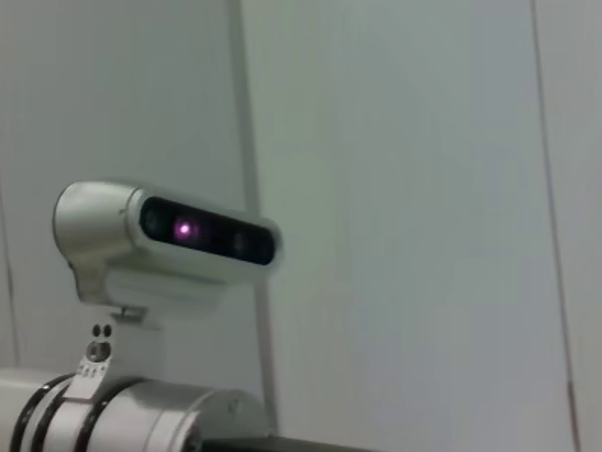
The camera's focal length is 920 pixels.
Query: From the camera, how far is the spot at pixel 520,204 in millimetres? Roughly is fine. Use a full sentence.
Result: The distance between the lens and the spot at pixel 520,204 is 658 millimetres.
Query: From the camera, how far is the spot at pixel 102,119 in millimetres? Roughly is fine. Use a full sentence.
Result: The distance between the lens and the spot at pixel 102,119 is 1187 millimetres.
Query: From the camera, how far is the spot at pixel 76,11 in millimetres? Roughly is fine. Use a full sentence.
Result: The distance between the lens and the spot at pixel 76,11 is 1160 millimetres.
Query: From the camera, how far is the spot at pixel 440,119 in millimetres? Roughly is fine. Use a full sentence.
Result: The distance between the lens and the spot at pixel 440,119 is 741 millimetres.
